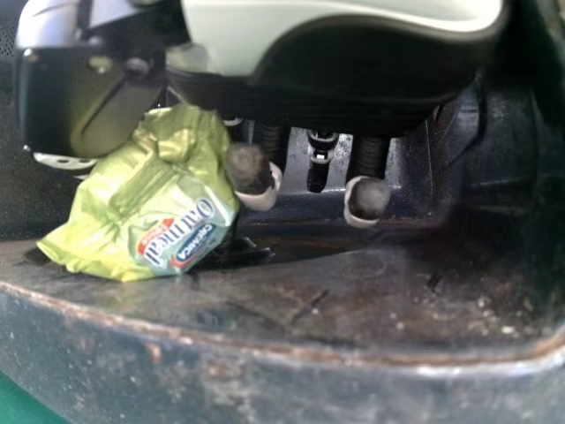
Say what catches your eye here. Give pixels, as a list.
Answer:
- oven floor (380, 305)

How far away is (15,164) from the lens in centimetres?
21.6
